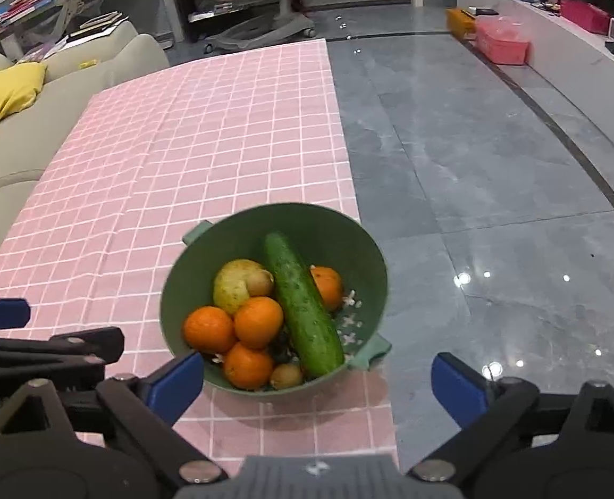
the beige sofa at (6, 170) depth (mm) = 780
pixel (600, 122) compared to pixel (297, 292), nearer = pixel (297, 292)
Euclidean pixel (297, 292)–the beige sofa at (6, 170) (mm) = 901
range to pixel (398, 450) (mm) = 667
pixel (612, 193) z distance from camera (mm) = 1001
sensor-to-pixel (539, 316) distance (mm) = 787
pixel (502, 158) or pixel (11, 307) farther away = pixel (502, 158)
